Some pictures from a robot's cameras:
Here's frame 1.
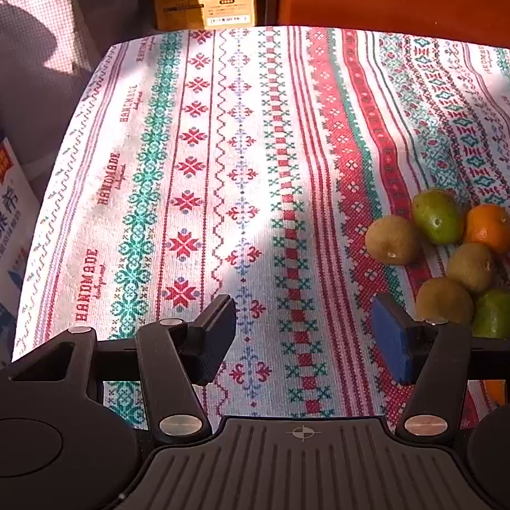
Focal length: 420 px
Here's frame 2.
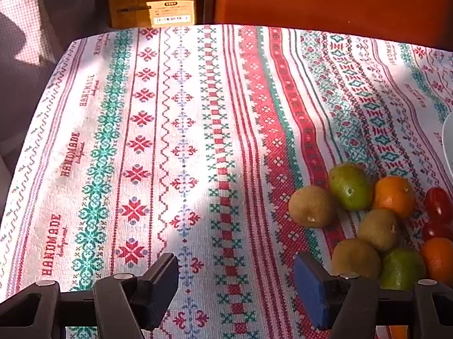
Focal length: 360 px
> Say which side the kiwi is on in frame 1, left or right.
Right
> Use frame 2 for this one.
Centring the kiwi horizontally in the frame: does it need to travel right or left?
Left
